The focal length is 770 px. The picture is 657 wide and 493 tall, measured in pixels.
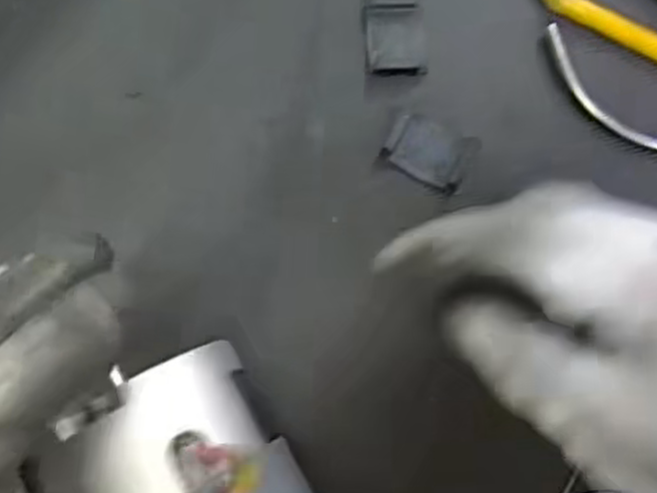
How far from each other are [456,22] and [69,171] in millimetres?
176

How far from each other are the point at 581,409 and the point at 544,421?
0.012m

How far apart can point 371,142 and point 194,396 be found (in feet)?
0.457

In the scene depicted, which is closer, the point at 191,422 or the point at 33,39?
the point at 191,422

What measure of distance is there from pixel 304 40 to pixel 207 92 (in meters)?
0.049

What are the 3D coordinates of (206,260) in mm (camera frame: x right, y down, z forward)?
(-49, 5, 309)

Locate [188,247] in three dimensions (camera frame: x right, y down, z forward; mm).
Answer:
(-56, 0, 309)

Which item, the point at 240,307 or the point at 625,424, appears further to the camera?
the point at 240,307

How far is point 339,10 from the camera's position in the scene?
33.7cm

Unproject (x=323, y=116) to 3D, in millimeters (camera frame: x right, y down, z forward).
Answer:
(-2, -55, 327)

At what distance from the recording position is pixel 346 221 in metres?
0.318

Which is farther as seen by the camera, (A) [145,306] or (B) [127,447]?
(A) [145,306]

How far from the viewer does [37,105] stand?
0.321 m

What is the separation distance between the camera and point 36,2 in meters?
0.335

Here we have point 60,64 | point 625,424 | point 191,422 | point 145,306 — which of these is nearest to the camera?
point 625,424

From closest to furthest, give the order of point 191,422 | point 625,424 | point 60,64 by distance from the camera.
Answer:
point 625,424 < point 191,422 < point 60,64

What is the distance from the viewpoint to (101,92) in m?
0.325

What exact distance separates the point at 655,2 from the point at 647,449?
0.222m

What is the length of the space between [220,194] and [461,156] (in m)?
0.101

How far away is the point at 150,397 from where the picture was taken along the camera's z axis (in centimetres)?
23.1

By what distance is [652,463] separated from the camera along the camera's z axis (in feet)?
0.679

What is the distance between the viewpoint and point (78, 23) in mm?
333

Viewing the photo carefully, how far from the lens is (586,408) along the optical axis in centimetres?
21.2
